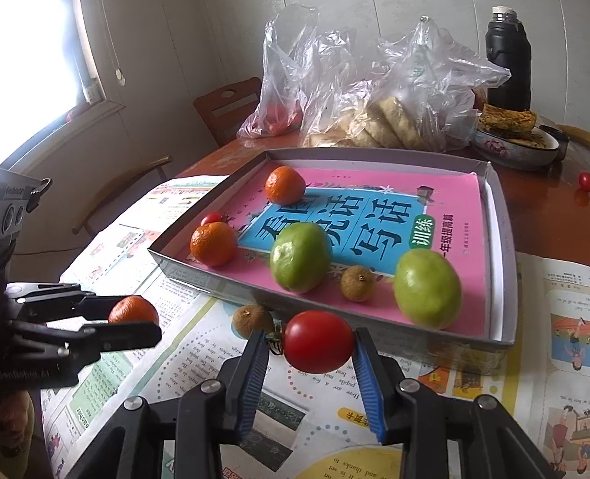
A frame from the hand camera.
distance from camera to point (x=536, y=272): 16 centimetres
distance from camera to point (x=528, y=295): 14 centimetres
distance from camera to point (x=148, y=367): 17 centimetres
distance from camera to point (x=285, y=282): 17 centimetres
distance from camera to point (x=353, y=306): 17 centimetres
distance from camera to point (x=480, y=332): 13 centimetres
